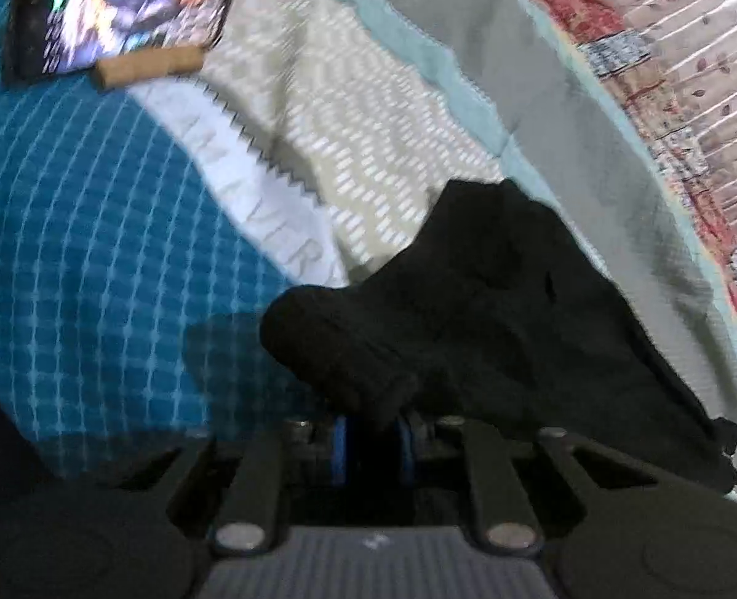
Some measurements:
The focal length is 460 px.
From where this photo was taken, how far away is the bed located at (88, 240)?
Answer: 16.2 cm
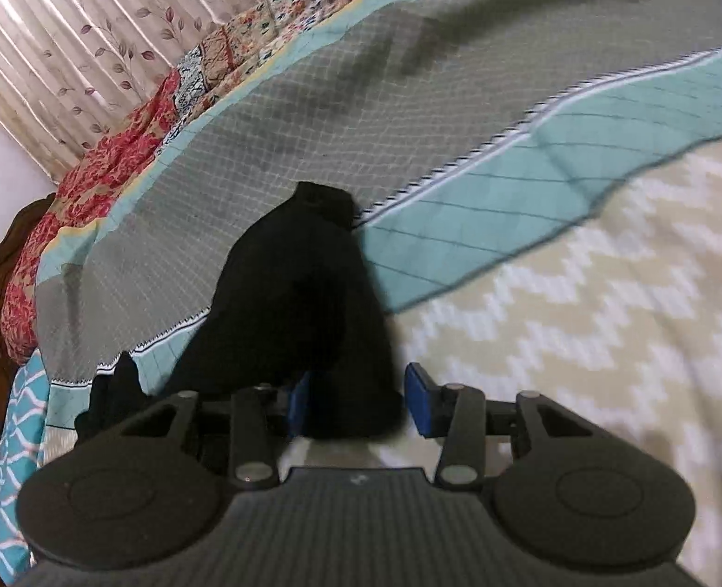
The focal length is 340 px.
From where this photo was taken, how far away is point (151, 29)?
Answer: 63.2 cm
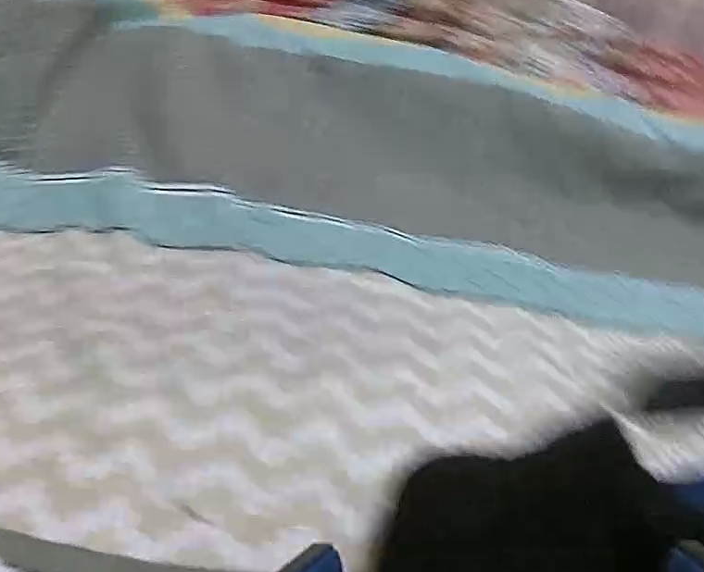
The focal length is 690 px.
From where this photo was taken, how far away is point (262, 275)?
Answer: 43.6 cm
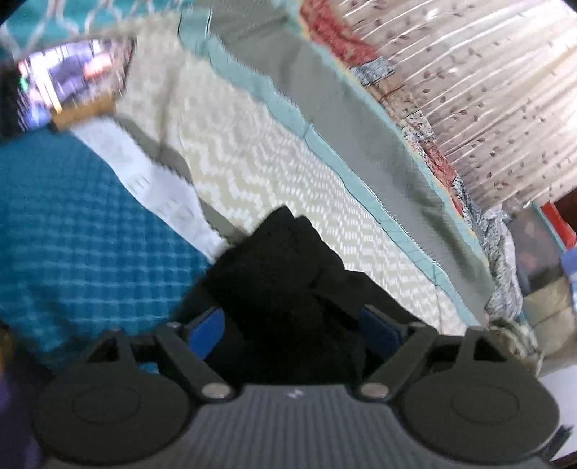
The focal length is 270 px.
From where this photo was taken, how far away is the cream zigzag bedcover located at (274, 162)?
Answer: 32.2 cm
